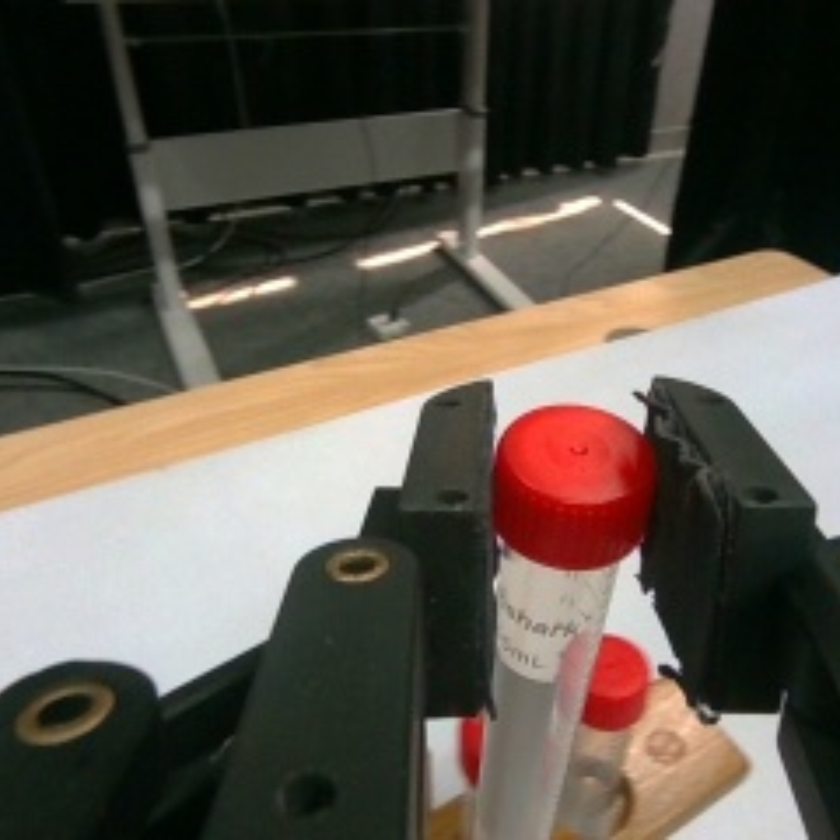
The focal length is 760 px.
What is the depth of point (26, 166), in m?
1.38
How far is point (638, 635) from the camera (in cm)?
34.6
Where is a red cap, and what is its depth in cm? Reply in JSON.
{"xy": [575, 460], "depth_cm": 9.1}
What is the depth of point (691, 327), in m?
0.58
